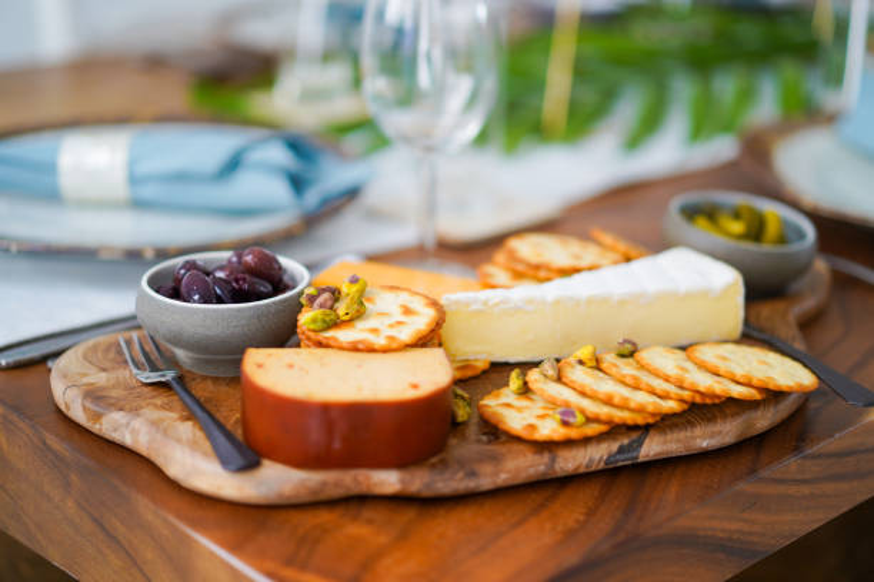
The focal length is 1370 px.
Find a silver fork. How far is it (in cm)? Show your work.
Location: (200, 412)
Edges: (122, 335), (250, 467)
Apparent size = √((250 - 122)² + (467 - 335)²) = 184 px
Real size ≈ 7.2 cm
Distance from the camera = focal length × real size / apparent size = 1370 × 7.2 / 184 = 53.6 cm
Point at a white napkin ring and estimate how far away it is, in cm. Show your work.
Location: (94, 167)
Edges: (83, 203), (107, 130)
Apparent size = √((107 - 83)² + (203 - 130)²) = 77 px
Real size ≈ 4.4 cm
Distance from the camera = focal length × real size / apparent size = 1370 × 4.4 / 77 = 78.3 cm
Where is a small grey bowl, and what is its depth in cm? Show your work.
Location: (217, 321)
Edges: (137, 318), (296, 318)
Apparent size = 296 - 137 = 159 px
Real size ≈ 6.7 cm
Distance from the camera = focal length × real size / apparent size = 1370 × 6.7 / 159 = 57.7 cm
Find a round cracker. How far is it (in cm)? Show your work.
Location: (382, 323)
Edges: (302, 340), (441, 310)
Apparent size = √((441 - 302)² + (340 - 310)²) = 142 px
Real size ≈ 6.0 cm
Distance from the camera = focal length × real size / apparent size = 1370 × 6.0 / 142 = 57.9 cm
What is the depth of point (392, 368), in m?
0.541
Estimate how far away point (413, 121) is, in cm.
72.1
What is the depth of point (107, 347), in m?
0.615
